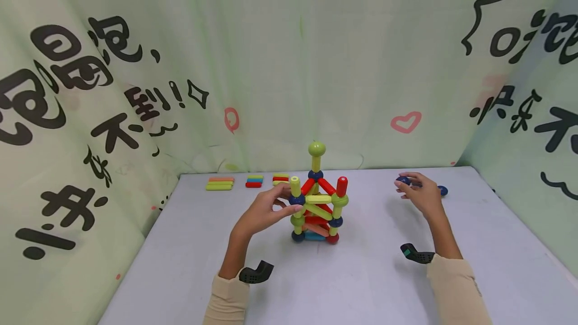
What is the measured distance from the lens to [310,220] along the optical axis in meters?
0.522

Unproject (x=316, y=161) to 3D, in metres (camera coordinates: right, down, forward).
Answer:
(0.075, -0.001, 0.464)

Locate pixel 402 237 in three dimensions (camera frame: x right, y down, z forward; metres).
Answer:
(0.305, 0.210, 0.552)

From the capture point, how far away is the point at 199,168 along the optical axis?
0.788 meters

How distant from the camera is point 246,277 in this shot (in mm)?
397

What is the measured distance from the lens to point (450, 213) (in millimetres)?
620

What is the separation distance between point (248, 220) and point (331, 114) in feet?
1.346

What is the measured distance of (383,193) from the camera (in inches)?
26.68

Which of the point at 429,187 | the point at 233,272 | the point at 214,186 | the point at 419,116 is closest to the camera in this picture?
the point at 233,272

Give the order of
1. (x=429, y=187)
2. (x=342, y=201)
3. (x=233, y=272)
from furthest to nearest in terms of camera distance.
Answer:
(x=429, y=187) > (x=342, y=201) > (x=233, y=272)

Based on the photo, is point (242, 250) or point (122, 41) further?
point (122, 41)

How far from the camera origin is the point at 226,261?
39.8cm

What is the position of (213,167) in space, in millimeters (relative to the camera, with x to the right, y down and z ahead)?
(-237, 19, 773)

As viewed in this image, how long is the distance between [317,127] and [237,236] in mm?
417

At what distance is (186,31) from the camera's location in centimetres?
48.6

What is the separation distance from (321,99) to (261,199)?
1.188 feet

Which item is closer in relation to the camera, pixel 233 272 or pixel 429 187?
pixel 233 272

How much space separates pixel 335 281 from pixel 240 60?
622mm

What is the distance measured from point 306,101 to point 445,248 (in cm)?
48.5

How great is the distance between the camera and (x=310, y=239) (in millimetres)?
564

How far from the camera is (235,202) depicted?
716 millimetres

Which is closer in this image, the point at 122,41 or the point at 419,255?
the point at 419,255

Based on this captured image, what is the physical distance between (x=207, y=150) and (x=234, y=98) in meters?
0.219
